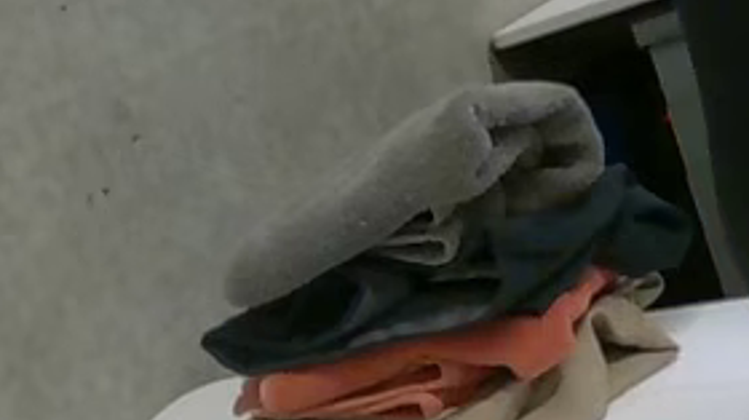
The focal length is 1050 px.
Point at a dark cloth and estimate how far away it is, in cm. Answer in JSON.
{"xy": [525, 260], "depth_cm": 59.1}
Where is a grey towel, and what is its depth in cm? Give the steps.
Location: (520, 140)
Edge pixels: (237, 255), (590, 115)
Size in the image = √((590 − 237)² + (255 − 115)²) = 380 px
Actual size ≈ 23.5 cm
Distance from the camera = focal length × actual size ÷ size in the image = 1050 × 23.5 ÷ 380 = 64.9 cm
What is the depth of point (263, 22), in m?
1.253
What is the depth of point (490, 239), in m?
0.587
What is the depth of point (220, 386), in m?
0.989
